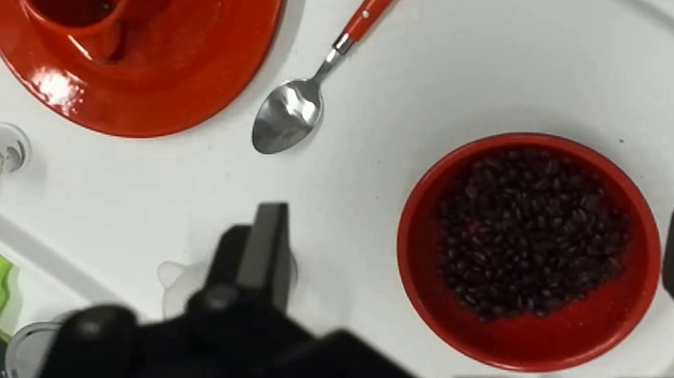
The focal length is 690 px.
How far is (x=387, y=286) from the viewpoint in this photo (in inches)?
21.41

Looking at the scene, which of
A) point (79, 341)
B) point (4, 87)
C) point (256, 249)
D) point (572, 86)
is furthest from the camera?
point (4, 87)

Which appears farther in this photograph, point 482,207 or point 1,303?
point 1,303

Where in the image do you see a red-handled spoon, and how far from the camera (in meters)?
(335,54), 0.495 meters

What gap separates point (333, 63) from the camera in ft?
1.635

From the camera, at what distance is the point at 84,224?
606 mm

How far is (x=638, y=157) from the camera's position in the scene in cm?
46.6

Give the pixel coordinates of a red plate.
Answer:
(220, 36)

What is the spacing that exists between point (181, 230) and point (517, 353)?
283 millimetres

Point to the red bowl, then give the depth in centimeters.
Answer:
(542, 343), 47.7 centimeters

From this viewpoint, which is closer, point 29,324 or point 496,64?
point 496,64

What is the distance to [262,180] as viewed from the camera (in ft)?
1.789

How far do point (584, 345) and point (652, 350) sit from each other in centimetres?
8.1

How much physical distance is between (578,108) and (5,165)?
452 mm

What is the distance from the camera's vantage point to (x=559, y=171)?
1.492 ft

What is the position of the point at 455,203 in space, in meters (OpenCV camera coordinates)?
(0.084, 0.010, 0.489)

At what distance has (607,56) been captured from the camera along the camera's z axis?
0.453 m

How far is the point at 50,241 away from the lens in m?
0.620

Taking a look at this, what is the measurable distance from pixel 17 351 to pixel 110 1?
13.07 inches

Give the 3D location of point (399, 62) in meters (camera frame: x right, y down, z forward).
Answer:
(0.045, -0.090, 0.489)
